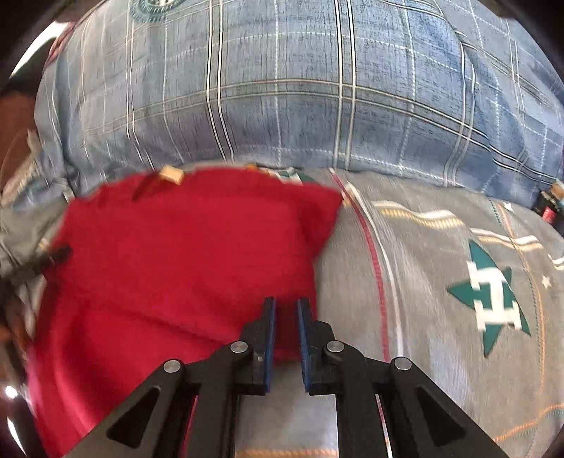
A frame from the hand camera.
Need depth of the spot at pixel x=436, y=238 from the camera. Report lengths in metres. I'd say 0.157 m.
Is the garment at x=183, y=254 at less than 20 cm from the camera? Yep.
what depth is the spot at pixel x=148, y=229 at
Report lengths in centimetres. 16.2 cm.
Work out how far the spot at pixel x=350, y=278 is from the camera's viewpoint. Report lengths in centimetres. It's about 14.4 cm away.
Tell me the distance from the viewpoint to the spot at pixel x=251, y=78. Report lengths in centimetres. 19.0 cm from the camera.
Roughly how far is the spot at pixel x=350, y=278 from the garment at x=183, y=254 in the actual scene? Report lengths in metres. Straight line: 0.116 m.
